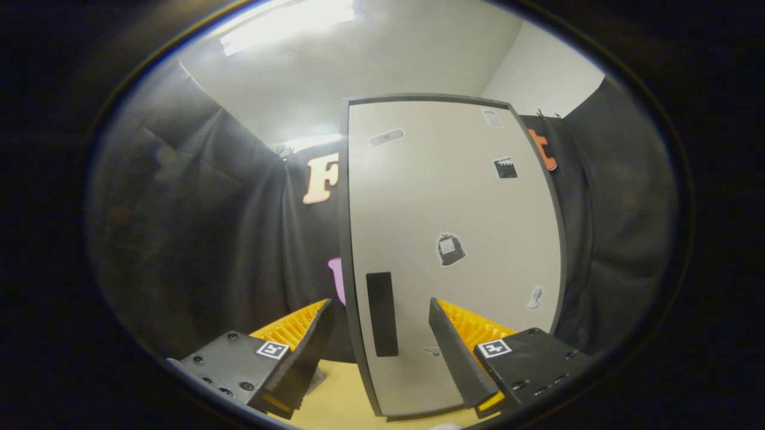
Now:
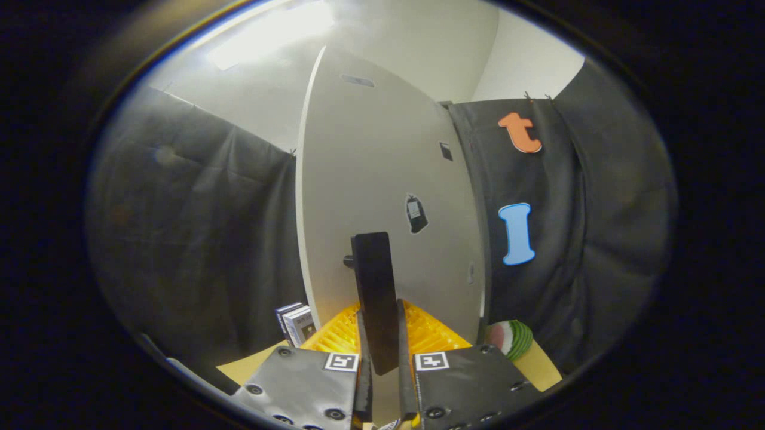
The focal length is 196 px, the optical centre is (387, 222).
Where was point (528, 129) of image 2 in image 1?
[544, 146]
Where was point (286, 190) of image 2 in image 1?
[267, 195]
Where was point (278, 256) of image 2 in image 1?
[255, 274]
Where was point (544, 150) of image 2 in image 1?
[558, 169]
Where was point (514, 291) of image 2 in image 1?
hidden
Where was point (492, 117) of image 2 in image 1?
hidden
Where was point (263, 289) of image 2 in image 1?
[239, 314]
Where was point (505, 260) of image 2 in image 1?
hidden
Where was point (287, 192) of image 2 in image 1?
[267, 197]
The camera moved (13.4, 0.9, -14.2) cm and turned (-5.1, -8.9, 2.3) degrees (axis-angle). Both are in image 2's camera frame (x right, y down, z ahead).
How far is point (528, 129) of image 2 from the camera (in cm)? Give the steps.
Match in image 1: (544, 146)
Lens distortion: too large to triangulate
Depth by eye: about 63.5 cm
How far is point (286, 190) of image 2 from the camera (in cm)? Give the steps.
Match in image 1: (267, 195)
Lens distortion: too large to triangulate
Depth by eye: about 109.1 cm
